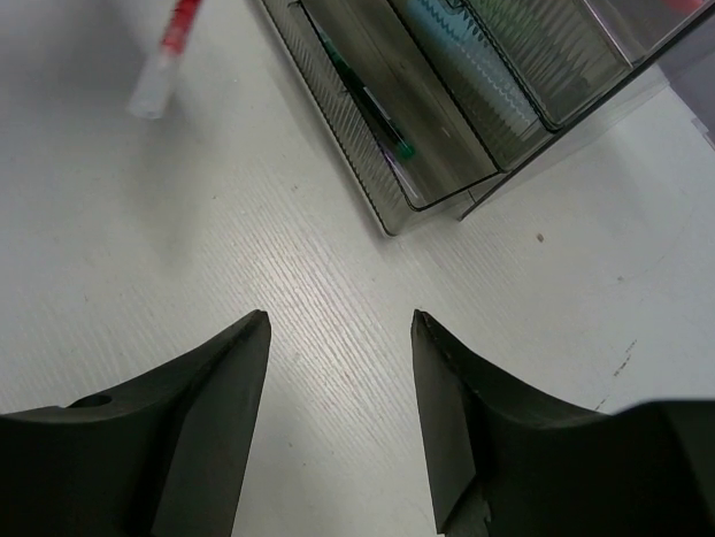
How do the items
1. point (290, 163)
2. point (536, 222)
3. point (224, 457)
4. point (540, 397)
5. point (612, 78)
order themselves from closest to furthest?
point (540, 397)
point (224, 457)
point (612, 78)
point (290, 163)
point (536, 222)

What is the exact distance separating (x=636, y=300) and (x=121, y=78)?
0.408m

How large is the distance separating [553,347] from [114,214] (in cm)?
30.6

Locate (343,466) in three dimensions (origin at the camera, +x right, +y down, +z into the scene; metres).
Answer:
(-0.009, 0.118, 0.266)

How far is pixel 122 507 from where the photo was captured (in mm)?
63

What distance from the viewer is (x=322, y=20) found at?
1.147 feet

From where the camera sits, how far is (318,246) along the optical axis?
30.0 centimetres

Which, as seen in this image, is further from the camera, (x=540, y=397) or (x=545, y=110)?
(x=545, y=110)

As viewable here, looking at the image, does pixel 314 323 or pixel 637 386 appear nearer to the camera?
pixel 314 323

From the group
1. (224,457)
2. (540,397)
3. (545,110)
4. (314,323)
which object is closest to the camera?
(540,397)

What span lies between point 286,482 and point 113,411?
21.5cm

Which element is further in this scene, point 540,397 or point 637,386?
point 637,386

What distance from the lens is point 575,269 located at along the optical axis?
1.120 ft

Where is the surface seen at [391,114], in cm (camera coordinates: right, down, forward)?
(2.6, -11.6, 33.9)

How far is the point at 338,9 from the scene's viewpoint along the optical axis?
1.162 ft

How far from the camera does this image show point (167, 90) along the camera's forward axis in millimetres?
188

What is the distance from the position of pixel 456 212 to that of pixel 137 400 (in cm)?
28.5

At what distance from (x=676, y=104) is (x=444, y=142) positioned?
0.254 meters

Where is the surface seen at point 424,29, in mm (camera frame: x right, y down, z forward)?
(42, -149, 280)

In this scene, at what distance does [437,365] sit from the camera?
0.106 m

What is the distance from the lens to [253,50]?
329 mm

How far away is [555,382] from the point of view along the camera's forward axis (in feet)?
1.023

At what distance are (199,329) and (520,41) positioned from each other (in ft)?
0.769
